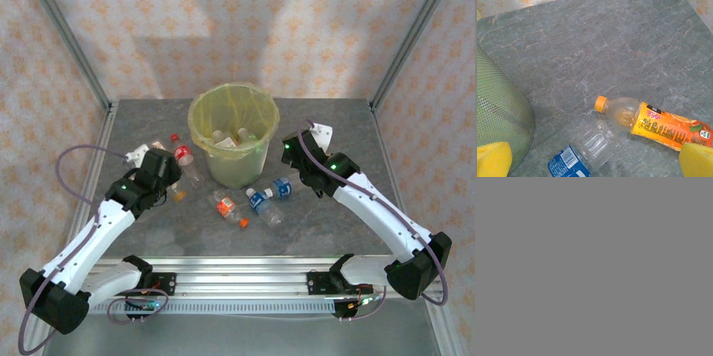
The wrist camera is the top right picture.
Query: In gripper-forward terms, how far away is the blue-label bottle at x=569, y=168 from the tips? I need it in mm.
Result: 109 mm or so.
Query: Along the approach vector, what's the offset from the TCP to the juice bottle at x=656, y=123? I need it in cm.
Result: 16.1 cm more.
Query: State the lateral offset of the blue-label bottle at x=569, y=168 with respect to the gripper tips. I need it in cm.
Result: 3.9 cm left or so.
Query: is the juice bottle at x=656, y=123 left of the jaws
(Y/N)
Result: N
